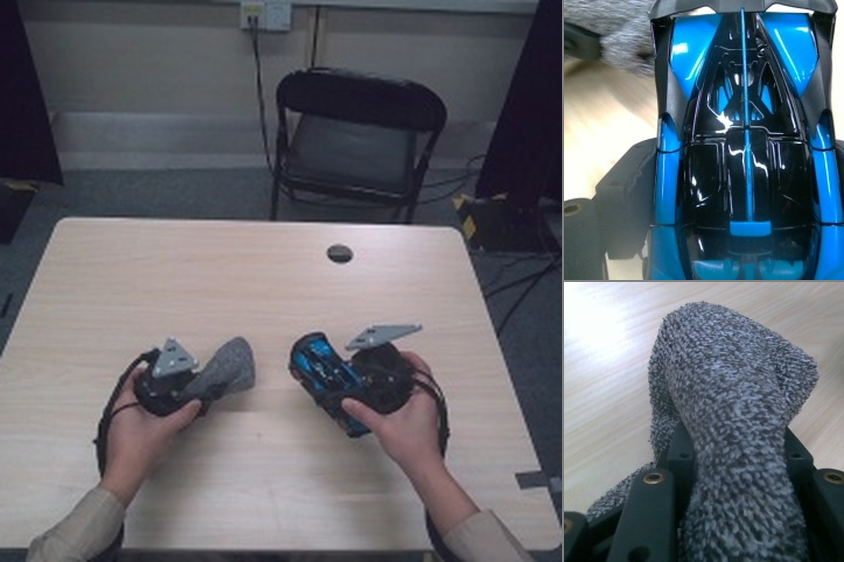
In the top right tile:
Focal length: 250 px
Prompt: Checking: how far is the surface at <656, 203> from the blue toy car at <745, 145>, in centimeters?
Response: 3.3

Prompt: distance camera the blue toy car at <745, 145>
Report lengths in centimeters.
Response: 8.0

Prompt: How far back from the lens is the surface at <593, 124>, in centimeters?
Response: 21.3

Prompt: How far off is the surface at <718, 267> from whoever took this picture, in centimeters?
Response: 7.5

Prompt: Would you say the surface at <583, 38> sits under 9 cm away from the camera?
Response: No

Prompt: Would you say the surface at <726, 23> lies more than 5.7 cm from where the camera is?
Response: Yes

